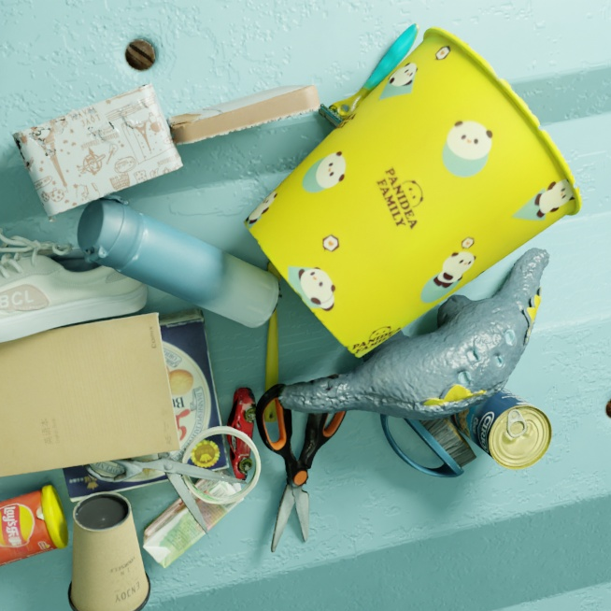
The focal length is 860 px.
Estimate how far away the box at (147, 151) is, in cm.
80.4
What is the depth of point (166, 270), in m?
0.824
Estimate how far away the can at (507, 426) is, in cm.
98.6
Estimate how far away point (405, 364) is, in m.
0.887
